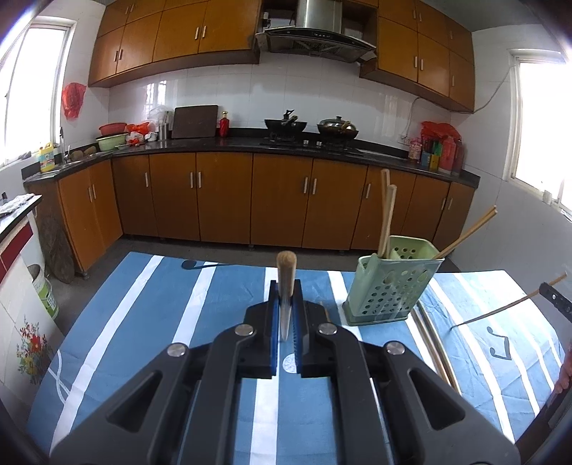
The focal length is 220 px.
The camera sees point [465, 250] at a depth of 1.51 meters.
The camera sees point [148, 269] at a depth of 0.39 meters.
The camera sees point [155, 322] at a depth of 0.28 meters.
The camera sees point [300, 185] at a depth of 1.38 meters.
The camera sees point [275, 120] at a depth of 1.34 meters.
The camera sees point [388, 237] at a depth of 0.24 meters.
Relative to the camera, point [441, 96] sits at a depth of 1.24 meters.
